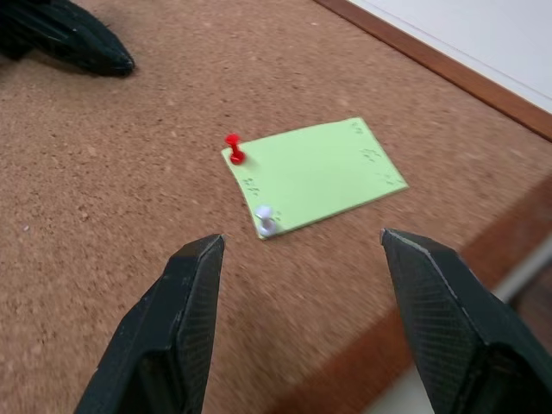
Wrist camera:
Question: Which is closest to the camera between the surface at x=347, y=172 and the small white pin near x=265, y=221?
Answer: Closer: the small white pin near x=265, y=221

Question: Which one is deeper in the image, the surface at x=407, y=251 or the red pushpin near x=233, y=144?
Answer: The red pushpin near x=233, y=144.

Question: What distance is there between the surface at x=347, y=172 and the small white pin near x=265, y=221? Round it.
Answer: Roughly 5 cm.

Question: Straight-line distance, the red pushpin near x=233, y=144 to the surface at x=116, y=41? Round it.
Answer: That's roughly 11 cm.

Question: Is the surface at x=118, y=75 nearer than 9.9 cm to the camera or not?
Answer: No

